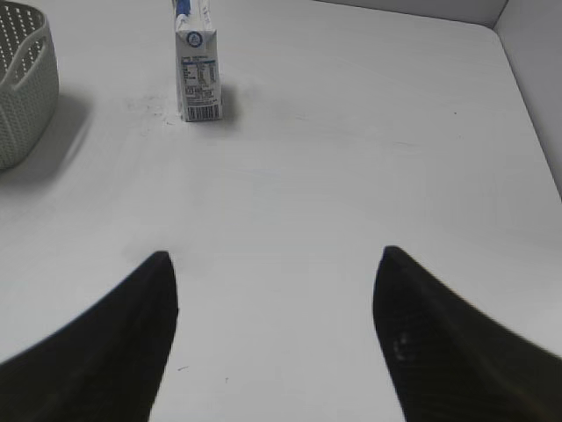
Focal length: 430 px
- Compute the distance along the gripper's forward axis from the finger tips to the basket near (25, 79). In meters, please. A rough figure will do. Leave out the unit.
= 0.27
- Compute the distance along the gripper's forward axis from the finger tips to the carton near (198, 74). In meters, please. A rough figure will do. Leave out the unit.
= 0.32
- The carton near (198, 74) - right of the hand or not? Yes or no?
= No
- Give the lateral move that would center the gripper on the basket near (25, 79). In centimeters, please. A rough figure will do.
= left: 20
